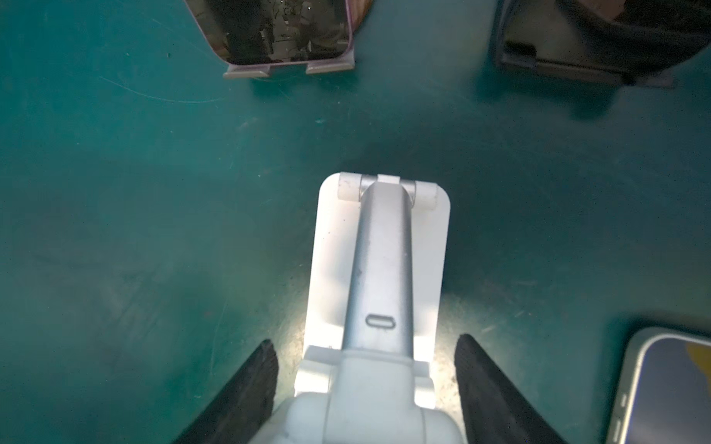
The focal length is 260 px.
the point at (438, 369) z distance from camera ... 6 in
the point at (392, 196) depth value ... 4 in
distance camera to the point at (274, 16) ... 4 in
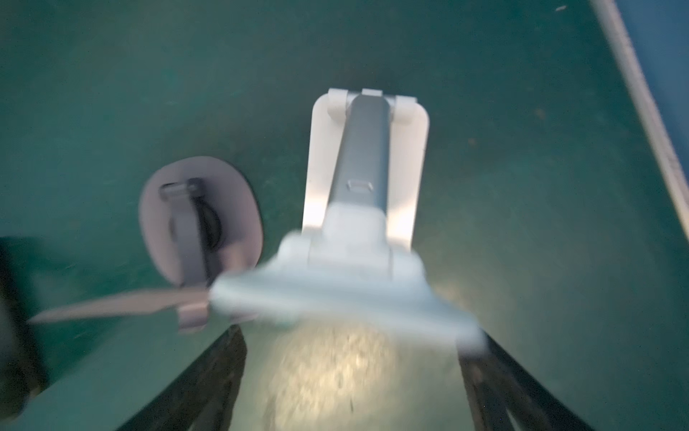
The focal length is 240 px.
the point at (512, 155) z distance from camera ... 5 in
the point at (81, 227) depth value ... 6 in
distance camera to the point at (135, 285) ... 6 in
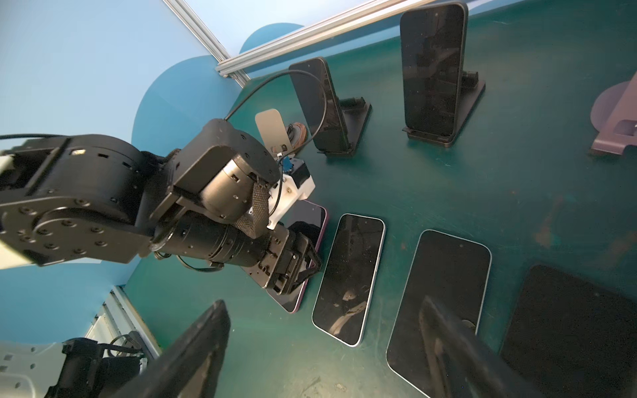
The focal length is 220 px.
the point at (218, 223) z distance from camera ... 8 in
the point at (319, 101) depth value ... 14 in
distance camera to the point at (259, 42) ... 26 in
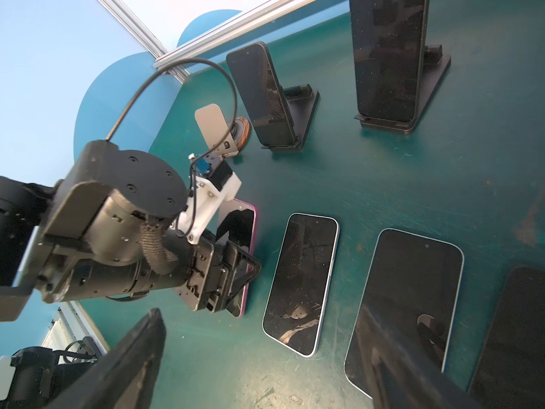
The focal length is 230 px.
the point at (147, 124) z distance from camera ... 28 in
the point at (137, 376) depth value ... 3 in
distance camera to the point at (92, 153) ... 5 in
